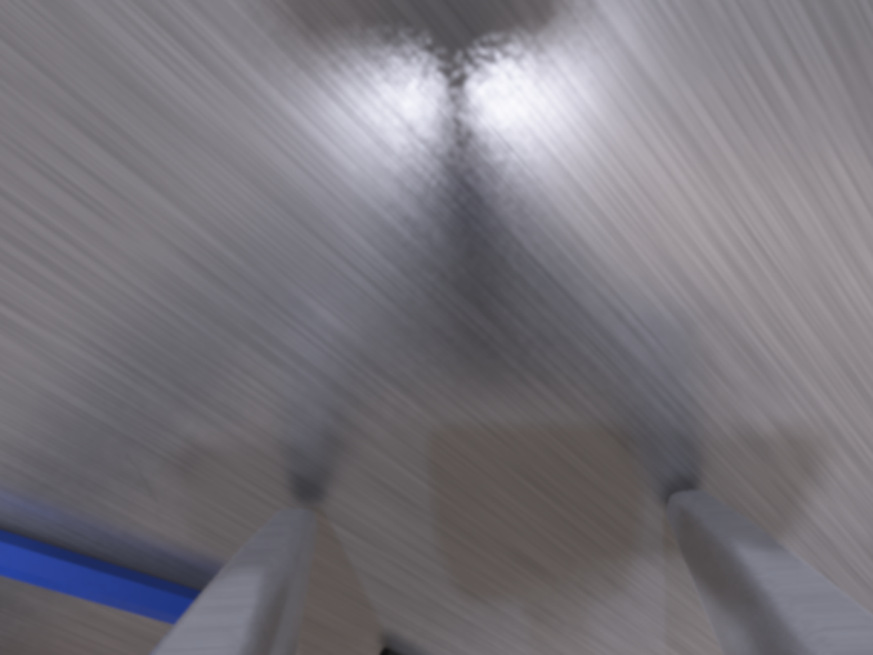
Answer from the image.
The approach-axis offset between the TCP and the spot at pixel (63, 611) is 6 millimetres.
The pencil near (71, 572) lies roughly 86 millimetres from the fingertips.
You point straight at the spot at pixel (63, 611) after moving 98 millimetres left and 36 millimetres down.
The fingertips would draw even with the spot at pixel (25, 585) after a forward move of 6 millimetres.
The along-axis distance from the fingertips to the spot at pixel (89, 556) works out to 5 millimetres.
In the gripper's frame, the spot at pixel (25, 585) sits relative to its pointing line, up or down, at 25 millimetres down.
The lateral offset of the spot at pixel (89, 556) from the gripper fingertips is 85 millimetres left.
